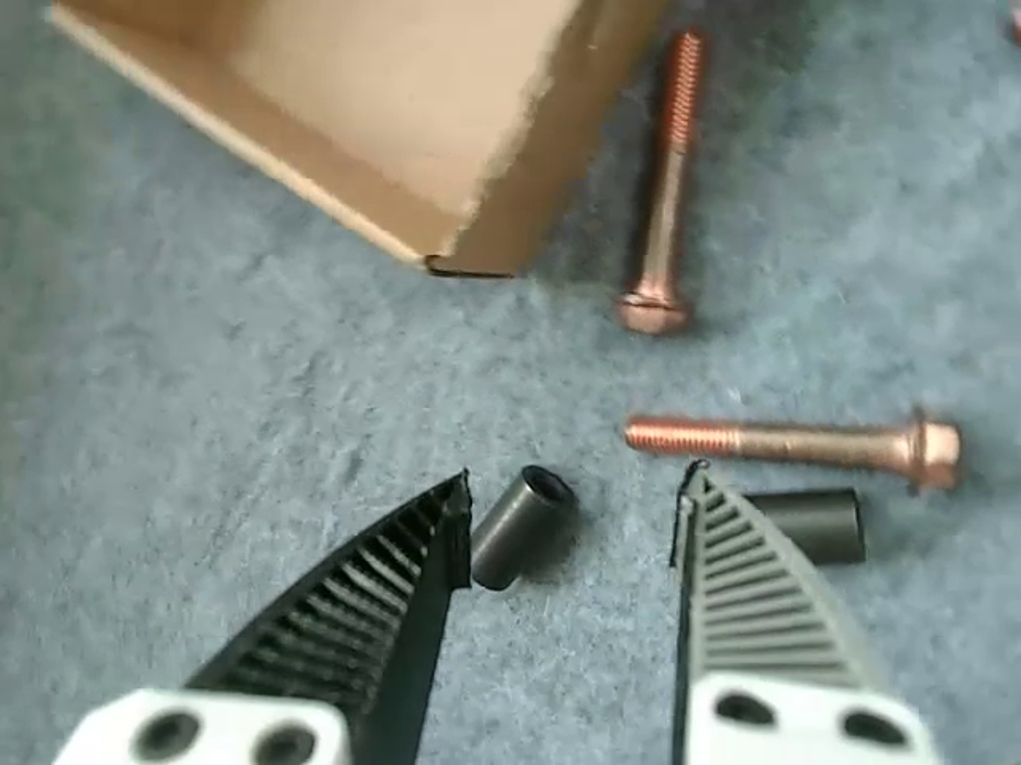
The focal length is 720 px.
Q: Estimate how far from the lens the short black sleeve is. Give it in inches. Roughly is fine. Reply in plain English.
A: Maybe 8 in.
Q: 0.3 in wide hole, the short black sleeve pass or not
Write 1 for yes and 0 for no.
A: 0
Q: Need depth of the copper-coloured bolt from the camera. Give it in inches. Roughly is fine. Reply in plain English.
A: Maybe 7 in.
